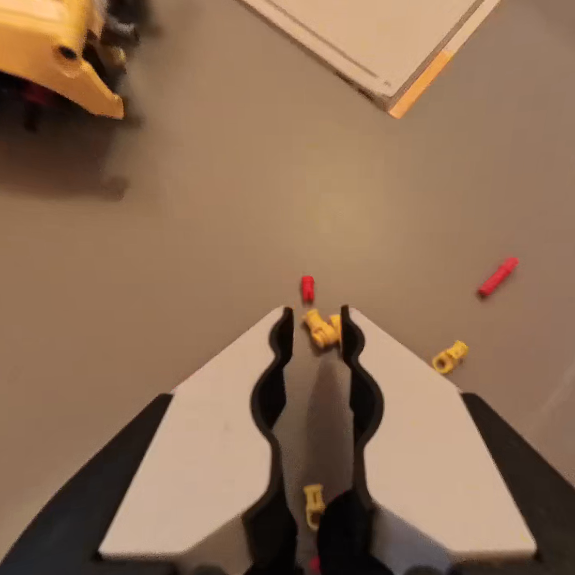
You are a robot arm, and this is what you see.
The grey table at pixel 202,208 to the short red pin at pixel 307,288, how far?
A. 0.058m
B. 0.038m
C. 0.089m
A. 0.058m
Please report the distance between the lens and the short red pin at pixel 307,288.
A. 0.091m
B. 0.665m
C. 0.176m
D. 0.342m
C. 0.176m
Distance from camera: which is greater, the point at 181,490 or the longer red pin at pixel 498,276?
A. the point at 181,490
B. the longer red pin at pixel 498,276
B. the longer red pin at pixel 498,276
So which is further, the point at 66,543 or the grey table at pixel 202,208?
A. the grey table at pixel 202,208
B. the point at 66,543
A. the grey table at pixel 202,208
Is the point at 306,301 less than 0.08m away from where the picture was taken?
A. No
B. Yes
A. No
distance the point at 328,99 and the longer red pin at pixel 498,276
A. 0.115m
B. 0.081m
A. 0.115m
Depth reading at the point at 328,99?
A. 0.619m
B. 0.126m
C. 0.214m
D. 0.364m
C. 0.214m
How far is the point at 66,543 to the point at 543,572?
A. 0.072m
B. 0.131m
A. 0.072m
